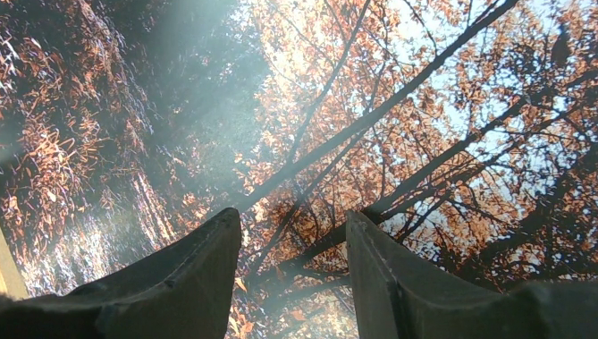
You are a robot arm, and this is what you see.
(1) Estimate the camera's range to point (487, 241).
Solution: 0.132 meters.
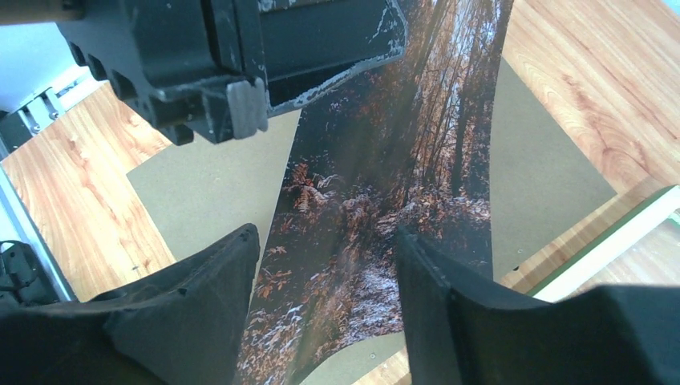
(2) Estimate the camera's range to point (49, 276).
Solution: 0.386 meters.
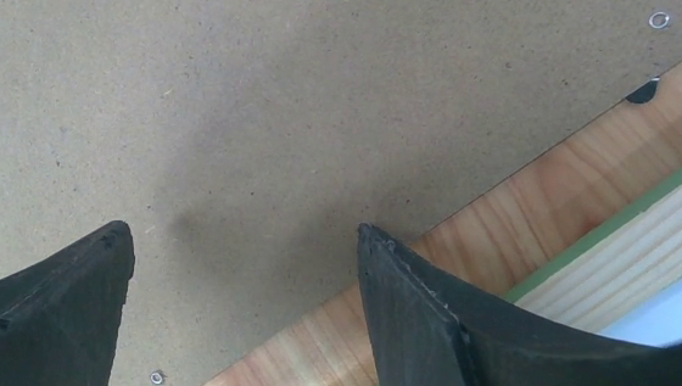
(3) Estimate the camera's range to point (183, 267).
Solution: 0.155 meters.
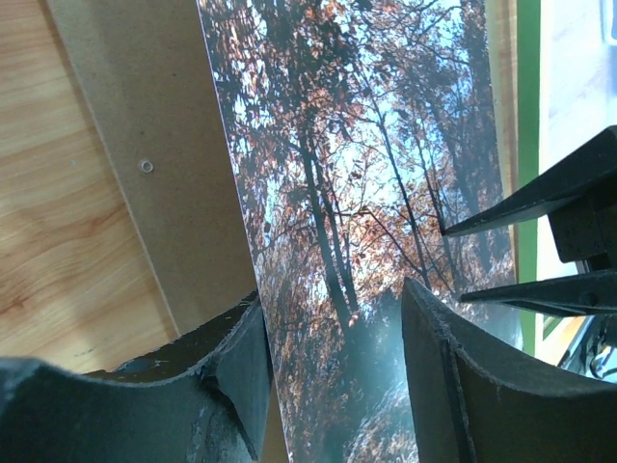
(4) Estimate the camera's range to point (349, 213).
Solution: 0.217 meters.
